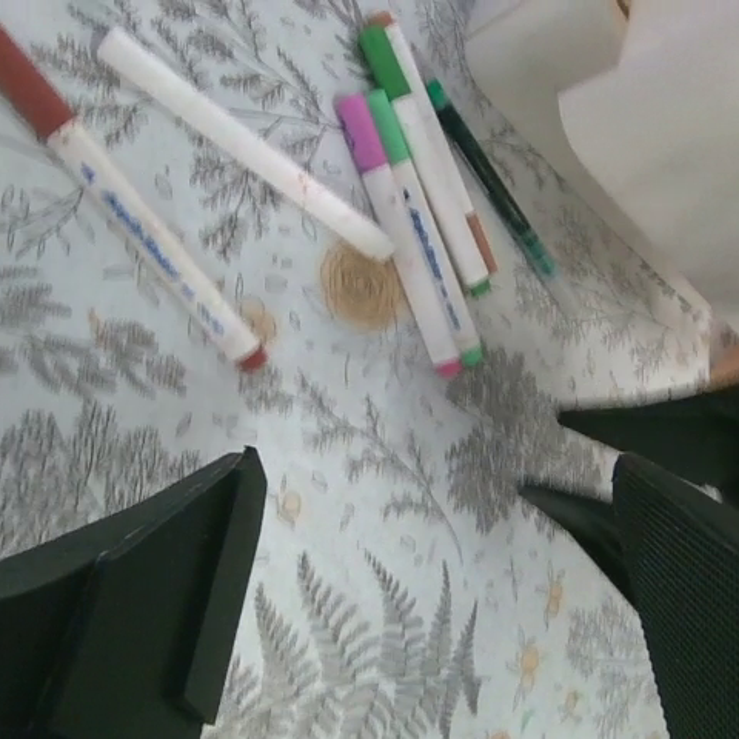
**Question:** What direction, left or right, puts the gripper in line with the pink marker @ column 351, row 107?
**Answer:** left

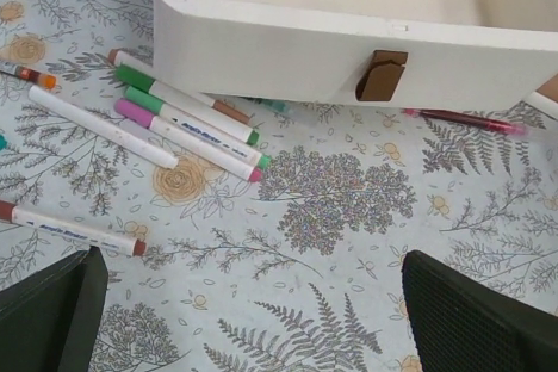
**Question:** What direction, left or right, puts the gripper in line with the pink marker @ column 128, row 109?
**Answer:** left

